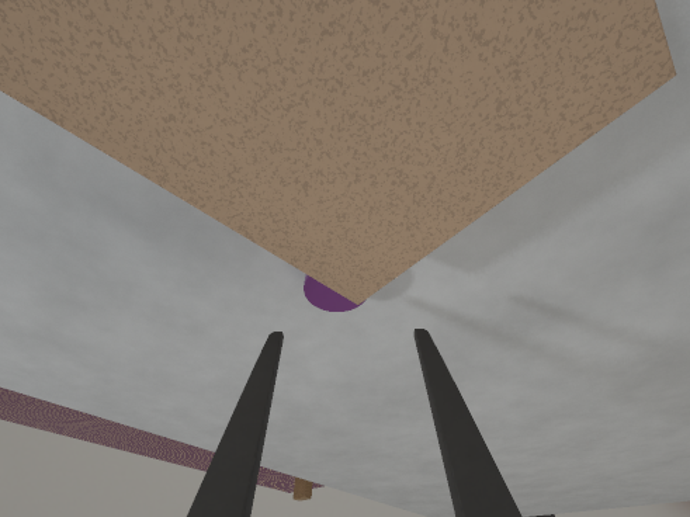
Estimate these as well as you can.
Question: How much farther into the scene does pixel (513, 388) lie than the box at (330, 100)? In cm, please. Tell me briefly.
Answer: About 23.6 centimeters further away.

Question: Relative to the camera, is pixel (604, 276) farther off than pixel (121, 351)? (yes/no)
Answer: No.

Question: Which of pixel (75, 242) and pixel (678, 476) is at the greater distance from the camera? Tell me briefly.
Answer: It would be pixel (678, 476).

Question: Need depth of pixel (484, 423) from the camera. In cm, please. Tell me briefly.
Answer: Its depth is about 37.1 centimeters.

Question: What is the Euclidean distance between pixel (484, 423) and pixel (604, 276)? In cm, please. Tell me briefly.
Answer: About 27.7 centimeters apart.

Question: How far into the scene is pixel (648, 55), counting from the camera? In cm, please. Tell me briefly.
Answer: Close to 6.4 centimeters.

